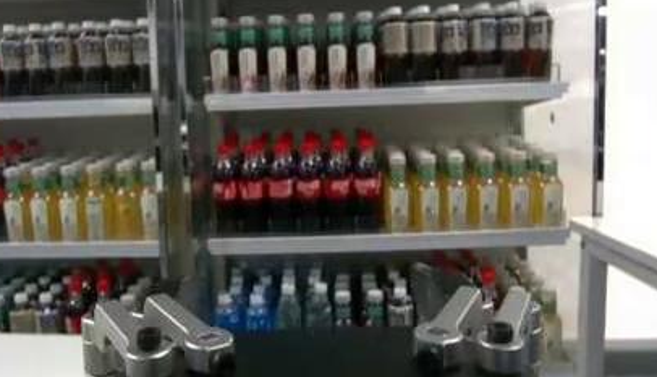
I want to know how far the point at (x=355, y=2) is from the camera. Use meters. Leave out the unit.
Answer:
1.53
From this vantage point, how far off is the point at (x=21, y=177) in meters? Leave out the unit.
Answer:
1.33
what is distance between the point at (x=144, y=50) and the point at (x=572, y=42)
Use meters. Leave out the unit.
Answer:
1.23
